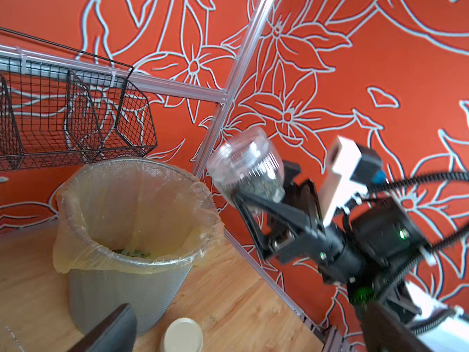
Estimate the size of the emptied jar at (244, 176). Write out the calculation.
True size ≈ 7.4 cm
Edge pixels: (219, 191), (279, 156)
Apparent size = √((279 - 219)² + (191 - 156)²) = 69 px
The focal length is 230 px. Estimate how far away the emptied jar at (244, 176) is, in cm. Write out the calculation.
Distance = focal length × true size / apparent size = 230 × 7.4 / 69 = 24.7 cm
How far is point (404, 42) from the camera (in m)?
0.553
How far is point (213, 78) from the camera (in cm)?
76.6
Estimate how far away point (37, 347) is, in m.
0.422
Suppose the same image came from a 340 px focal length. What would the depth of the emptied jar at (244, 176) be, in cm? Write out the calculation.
Distance = focal length × true size / apparent size = 340 × 7.4 / 69 = 36.5 cm
